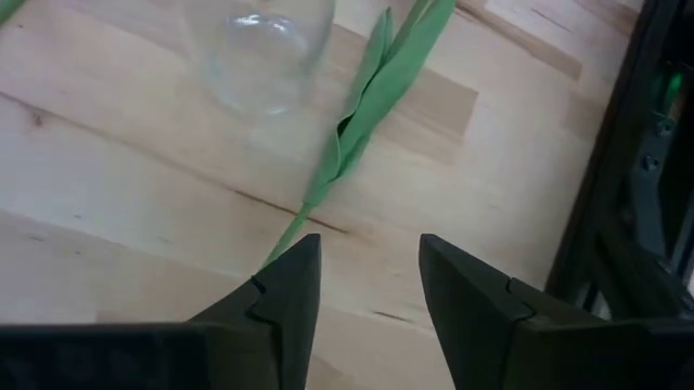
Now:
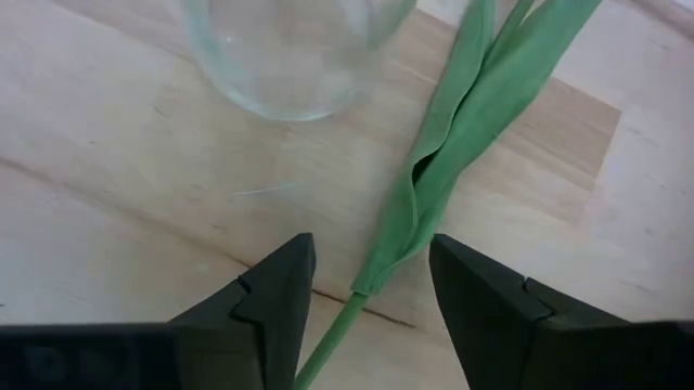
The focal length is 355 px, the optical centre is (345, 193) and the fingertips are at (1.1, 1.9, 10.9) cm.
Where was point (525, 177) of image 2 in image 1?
[415, 134]
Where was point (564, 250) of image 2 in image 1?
[443, 183]
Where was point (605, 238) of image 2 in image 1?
[470, 175]
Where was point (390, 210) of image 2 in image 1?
[326, 153]
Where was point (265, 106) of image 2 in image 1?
[241, 103]
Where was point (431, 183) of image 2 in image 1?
[350, 134]
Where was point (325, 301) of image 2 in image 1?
[283, 213]
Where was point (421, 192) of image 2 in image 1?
[343, 140]
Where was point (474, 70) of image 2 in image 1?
[378, 66]
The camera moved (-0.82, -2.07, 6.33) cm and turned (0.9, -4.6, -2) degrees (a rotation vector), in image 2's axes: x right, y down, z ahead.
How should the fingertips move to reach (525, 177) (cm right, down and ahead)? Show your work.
Match in image 1: (415, 134)
Lens distortion: small
With the camera's turn undone = (415, 134) rotated by (-0.9, 4.6, 2) degrees = (447, 142)
Parallax in x = 447 - 525 = -78 px
Pixels from centre = 447 - 345 = 102 px
Depth = (focal length · move right - pixels from centre · move ahead) / parallax = (355 · (-0.82) - 102 · 6.33) / (-78) = (-291.1 - 645.66) / (-78) = -936.76 / (-78) = 12.0 cm
Right of the camera = (x - centre x) · depth / focal length = (525 - 345) · 12.0 / 355 = 6.1 cm
Down from the camera = (y - centre y) · depth / focal length = (177 - 193) · 12.0 / 355 = -0.5 cm
Offset = (right, down, depth) - fingertips = (6.1, -0.5, 12.0) - (1.1, 1.9, 10.9) = (5.0, -2.4, 1.1) cm
Would closing now pinch that exact spot? no
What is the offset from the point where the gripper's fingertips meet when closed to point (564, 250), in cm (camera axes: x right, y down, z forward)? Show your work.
Match in image 1: (443, 183)
Lens distortion: small
With the camera's turn undone = (443, 183) rotated by (-0.9, 4.6, 2) degrees = (475, 192)
Parallax in x = 475 - 564 = -89 px
Pixels from centre = 475 - 345 = 130 px
Depth = (focal length · move right - pixels from centre · move ahead) / parallax = (355 · (-0.82) - 130 · 6.33) / (-89) = (-291.1 - 822.9) / (-89) = -1114 / (-89) = 12.5 cm
Right of the camera = (x - centre x) · depth / focal length = (564 - 345) · 12.5 / 355 = 7.7 cm
Down from the camera = (y - centre y) · depth / focal length = (250 - 193) · 12.5 / 355 = 2.0 cm
Offset = (right, down, depth) - fingertips = (7.7, 2.0, 12.5) - (1.1, 1.9, 10.9) = (6.6, 0.1, 1.6) cm
Would closing now pinch that exact spot? no
